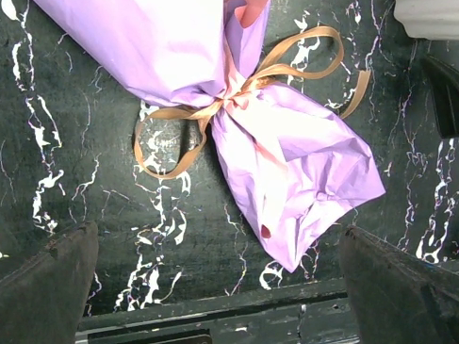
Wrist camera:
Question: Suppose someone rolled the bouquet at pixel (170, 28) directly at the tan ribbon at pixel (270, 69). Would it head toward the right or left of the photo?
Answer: right

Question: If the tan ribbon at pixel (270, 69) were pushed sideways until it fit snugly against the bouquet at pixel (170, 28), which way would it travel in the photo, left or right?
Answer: left

